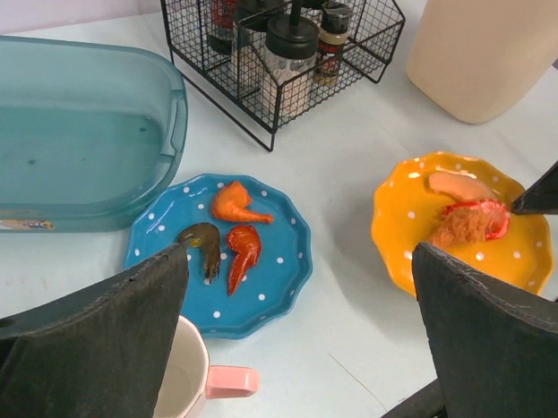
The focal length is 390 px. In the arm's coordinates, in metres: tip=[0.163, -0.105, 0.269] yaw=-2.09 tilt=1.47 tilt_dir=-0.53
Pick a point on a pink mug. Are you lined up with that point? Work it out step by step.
Pink mug: pixel (199, 381)
Going straight down, the gripper lands at: (265, 378)
Error right in the picture ≈ -0.050 m
Error up in the picture ≈ -0.022 m
Picture right, in the arm's axes = (cos(yaw), sin(yaw)) = (cos(-2.09), sin(-2.09)) = (-0.496, -0.868)
Picture up, in the arm's axes = (-sin(yaw), cos(yaw)) = (0.868, -0.496)
Move = error right × picture right + error up × picture up = -0.050 × (-0.496, -0.868) + (-0.022) × (0.868, -0.496) = (0.006, 0.054) m
Target = tip + move = (0.163, -0.105) + (0.006, 0.054) = (0.169, -0.051) m
Length of the move = √(0.006² + 0.054²) = 0.054 m
Lined up (within 0.02 m)? 0.054 ≥ 0.02, so no
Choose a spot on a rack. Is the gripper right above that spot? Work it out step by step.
Rack: pixel (241, 89)
Going straight down, the gripper lands at: (265, 378)
Error right in the picture ≈ -0.056 m
Error up in the picture ≈ 0.364 m
Picture right, in the arm's axes = (cos(yaw), sin(yaw)) = (cos(-2.09), sin(-2.09)) = (-0.496, -0.868)
Picture up, in the arm's axes = (-sin(yaw), cos(yaw)) = (0.868, -0.496)
Move = error right × picture right + error up × picture up = -0.056 × (-0.496, -0.868) + 0.364 × (0.868, -0.496) = (0.344, -0.132) m
Target = tip + move = (0.163, -0.105) + (0.344, -0.132) = (0.507, -0.237) m
Length of the move = √(0.344² + (-0.132)²) = 0.368 m
Lined up (within 0.02 m)? 0.368 ≥ 0.02, so no
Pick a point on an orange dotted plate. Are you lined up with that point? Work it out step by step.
Orange dotted plate: pixel (513, 257)
Going straight down, the gripper lands at: (265, 378)
Error right in the picture ≈ 0.256 m
Error up in the picture ≈ 0.115 m
Picture right, in the arm's axes = (cos(yaw), sin(yaw)) = (cos(-2.09), sin(-2.09)) = (-0.496, -0.868)
Picture up, in the arm's axes = (-sin(yaw), cos(yaw)) = (0.868, -0.496)
Move = error right × picture right + error up × picture up = 0.256 × (-0.496, -0.868) + 0.115 × (0.868, -0.496) = (-0.027, -0.279) m
Target = tip + move = (0.163, -0.105) + (-0.027, -0.279) = (0.136, -0.384) m
Length of the move = √((-0.027)² + (-0.279)²) = 0.280 m
Lined up (within 0.02 m)? 0.280 ≥ 0.02, so no
